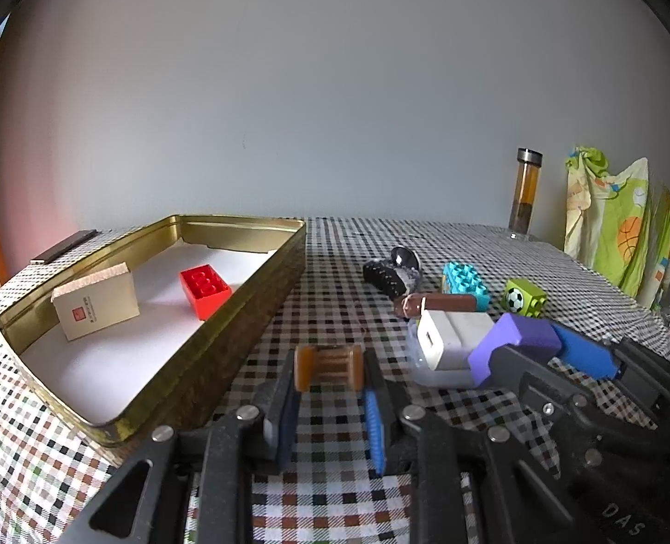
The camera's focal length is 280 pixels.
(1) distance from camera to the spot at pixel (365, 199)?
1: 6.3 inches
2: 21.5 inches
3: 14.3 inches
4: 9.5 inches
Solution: 2
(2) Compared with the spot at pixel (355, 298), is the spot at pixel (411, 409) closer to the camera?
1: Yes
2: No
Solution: 1
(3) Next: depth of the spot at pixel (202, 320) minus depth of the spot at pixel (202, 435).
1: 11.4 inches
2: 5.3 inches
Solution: 2
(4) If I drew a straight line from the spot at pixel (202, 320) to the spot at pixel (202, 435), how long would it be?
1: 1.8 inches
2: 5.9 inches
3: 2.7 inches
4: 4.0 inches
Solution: 2
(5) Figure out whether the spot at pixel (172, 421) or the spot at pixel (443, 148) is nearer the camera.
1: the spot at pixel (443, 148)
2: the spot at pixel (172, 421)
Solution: 2
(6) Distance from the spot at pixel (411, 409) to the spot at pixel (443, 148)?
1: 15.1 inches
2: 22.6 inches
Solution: 2
